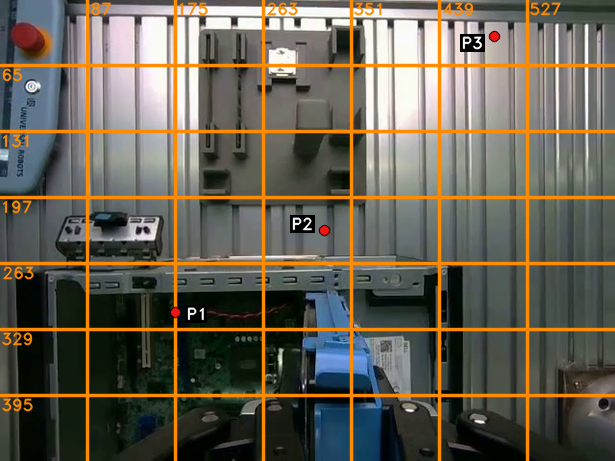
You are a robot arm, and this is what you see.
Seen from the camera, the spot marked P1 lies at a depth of 454 millimeters.
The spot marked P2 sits 475 millimeters from the camera.
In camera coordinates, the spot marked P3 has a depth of 485 millimeters.
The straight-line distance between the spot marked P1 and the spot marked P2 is 205 millimeters.
